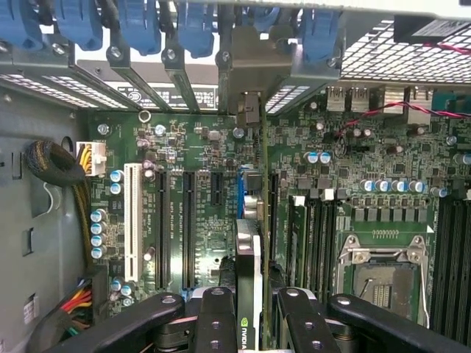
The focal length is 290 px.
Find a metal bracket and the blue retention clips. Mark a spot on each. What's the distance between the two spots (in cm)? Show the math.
Metal bracket: pixel (255, 73), depth ≈ 11.5 cm
Blue retention clips: pixel (192, 26), depth ≈ 9.4 cm
Offset across the image ≈ 2.3 cm
Depth offset = 11.5 - 9.4 = 2.1 cm
Total distance = √(offset across the image² + depth offset²) = √(2.3² + 2.1²) = 3.1 cm
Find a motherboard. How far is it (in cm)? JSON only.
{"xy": [220, 147], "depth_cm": 21.9}
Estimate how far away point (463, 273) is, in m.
0.237
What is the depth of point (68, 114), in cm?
19.5
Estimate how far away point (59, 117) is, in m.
0.185
